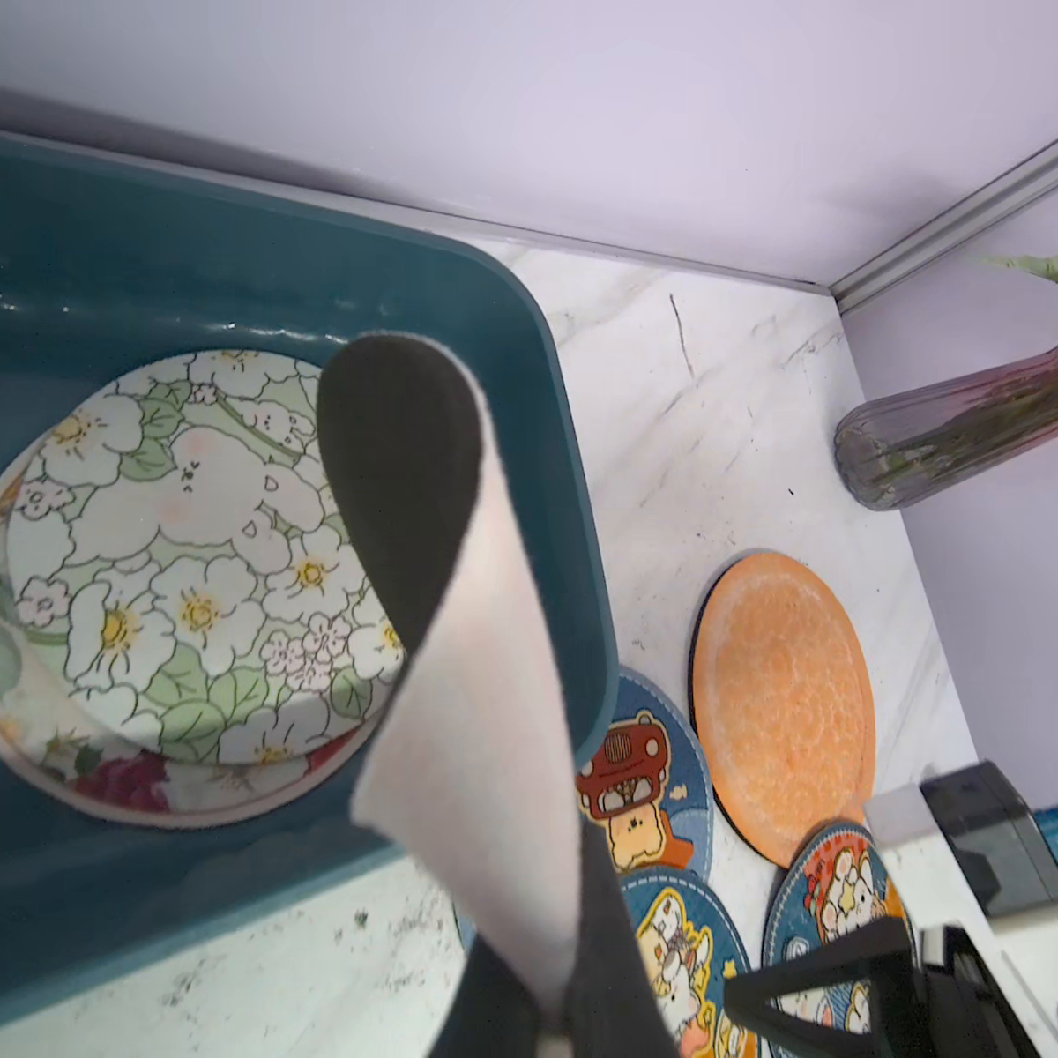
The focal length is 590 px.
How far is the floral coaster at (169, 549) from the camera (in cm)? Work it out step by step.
Actual size ~ 16.4 cm
Opposite edges: (130, 373), (247, 763)
Size in pixels = sqrt((247 - 130)**2 + (763 - 373)**2) = 407 px
Depth = focal length * actual size / size in pixels = 590 * 16.4 / 407 = 23.8 cm
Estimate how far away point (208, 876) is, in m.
0.209
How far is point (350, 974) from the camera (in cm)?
25.6
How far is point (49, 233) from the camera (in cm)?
22.2
